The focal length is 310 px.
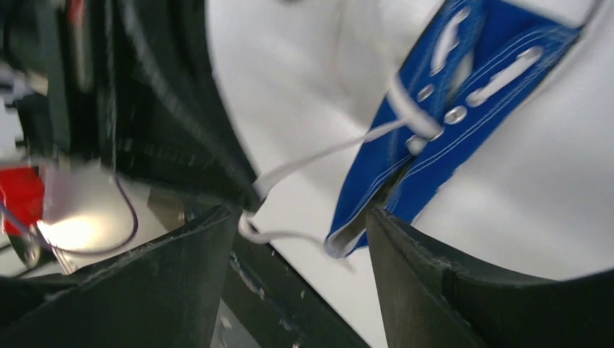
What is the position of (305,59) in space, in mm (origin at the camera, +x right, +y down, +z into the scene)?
(1, -111, 308)

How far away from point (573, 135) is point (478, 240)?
0.318ft

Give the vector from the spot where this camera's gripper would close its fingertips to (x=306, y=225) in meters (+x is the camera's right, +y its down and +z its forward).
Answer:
(0.005, 0.039, 0.191)

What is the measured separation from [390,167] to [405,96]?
5.1cm

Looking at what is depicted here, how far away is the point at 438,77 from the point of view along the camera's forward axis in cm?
19.9

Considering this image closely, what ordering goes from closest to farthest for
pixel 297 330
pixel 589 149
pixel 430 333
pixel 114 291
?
pixel 114 291
pixel 430 333
pixel 589 149
pixel 297 330

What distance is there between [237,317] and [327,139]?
288 mm

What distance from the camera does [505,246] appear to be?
0.775ft

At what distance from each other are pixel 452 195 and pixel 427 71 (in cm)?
10.4

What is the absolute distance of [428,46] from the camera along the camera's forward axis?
0.211 metres

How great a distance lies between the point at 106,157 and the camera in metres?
0.162

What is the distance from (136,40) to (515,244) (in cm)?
27.4

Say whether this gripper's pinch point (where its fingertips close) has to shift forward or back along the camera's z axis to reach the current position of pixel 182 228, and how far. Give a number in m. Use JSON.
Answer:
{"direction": "back", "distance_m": 0.037}

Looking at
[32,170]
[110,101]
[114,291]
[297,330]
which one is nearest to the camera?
[114,291]

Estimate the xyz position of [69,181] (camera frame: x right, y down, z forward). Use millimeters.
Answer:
(-536, 20, 703)

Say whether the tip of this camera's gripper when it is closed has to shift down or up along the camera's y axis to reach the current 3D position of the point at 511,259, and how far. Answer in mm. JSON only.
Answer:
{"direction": "down", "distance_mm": 48}

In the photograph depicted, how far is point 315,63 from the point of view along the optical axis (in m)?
0.303

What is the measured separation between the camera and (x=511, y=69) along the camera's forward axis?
0.177 m

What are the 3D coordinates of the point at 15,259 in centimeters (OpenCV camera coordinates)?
(-112.5, 33.9, 120.4)

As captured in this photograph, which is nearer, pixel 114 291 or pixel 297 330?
pixel 114 291

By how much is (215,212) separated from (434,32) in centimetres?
18.4

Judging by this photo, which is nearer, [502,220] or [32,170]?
[502,220]

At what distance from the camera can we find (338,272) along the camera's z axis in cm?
32.7

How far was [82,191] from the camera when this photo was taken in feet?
2.188

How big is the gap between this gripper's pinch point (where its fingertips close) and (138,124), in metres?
0.095

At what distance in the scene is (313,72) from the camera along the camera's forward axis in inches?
12.02

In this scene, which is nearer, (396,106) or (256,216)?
(396,106)
